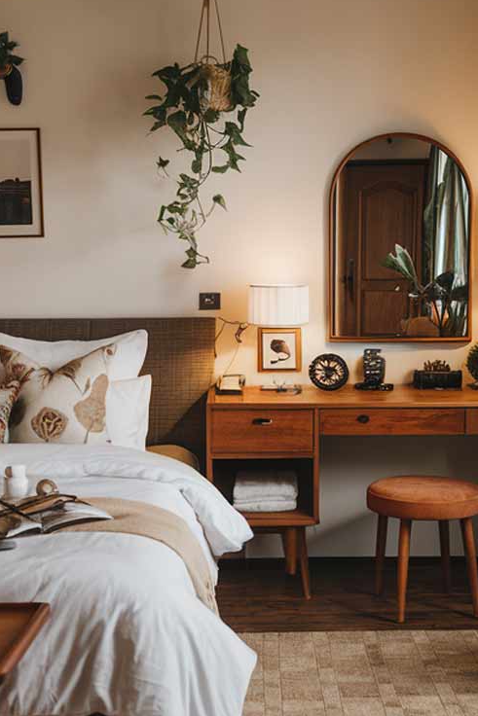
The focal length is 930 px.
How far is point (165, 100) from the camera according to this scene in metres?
3.97

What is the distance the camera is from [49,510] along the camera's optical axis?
259 cm

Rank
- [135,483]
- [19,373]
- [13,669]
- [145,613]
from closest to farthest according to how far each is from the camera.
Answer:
[13,669] → [145,613] → [135,483] → [19,373]

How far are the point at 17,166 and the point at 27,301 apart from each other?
0.60m

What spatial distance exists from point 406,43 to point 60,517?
2701 mm

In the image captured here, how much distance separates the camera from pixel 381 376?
405 centimetres

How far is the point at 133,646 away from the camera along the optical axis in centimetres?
220

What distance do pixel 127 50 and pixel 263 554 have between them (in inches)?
92.1

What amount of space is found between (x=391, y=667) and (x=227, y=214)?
206 cm

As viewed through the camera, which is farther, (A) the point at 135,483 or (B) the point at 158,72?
(B) the point at 158,72

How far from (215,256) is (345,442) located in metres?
1.02

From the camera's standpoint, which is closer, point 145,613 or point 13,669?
point 13,669

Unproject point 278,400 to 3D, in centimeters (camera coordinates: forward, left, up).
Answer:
(376, -16, -17)

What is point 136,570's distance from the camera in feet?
7.56

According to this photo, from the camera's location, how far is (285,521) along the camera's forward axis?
3.70 meters

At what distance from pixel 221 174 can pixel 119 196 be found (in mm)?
467

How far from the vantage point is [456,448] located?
4.19 meters

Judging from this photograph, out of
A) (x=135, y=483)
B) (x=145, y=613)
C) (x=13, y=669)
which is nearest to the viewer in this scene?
(x=13, y=669)

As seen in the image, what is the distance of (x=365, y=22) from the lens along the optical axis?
13.4 ft

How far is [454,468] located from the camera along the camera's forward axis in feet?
13.8

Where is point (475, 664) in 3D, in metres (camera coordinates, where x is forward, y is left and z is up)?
(3.06, -0.77, -1.00)

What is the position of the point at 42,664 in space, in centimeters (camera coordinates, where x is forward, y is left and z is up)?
(223, 46, -72)

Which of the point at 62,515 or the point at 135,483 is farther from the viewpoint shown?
the point at 135,483
